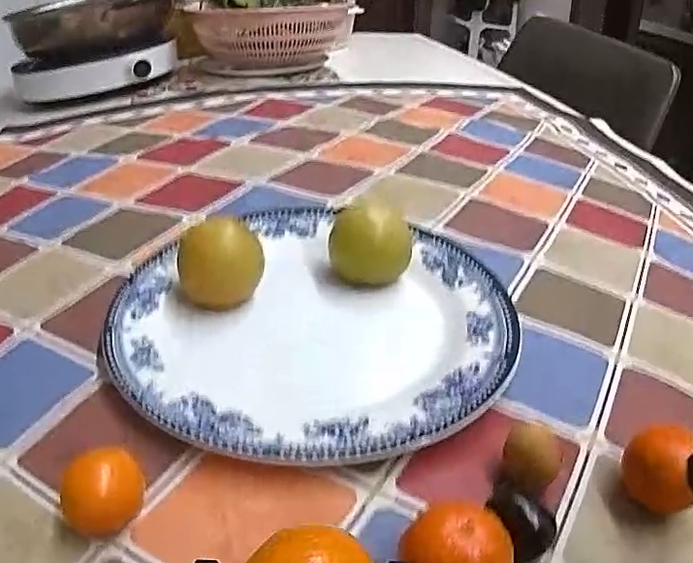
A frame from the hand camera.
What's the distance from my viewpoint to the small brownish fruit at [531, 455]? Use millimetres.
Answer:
The small brownish fruit at [531, 455] has a depth from the camera of 224 millimetres.
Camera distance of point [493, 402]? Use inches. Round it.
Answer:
Point [493, 402] lies at roughly 11 inches from the camera.
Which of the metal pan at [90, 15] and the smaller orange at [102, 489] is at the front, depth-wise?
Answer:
Looking at the metal pan at [90, 15] and the smaller orange at [102, 489], the camera sits closer to the smaller orange.
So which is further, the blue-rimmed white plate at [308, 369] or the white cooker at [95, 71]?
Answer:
Seen from the camera, of the blue-rimmed white plate at [308, 369] and the white cooker at [95, 71] the further one is the white cooker.
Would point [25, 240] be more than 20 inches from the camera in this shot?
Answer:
No.
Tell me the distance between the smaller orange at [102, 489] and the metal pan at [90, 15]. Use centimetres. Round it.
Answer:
Taking depth into account, the smaller orange at [102, 489] and the metal pan at [90, 15] are 71 centimetres apart.
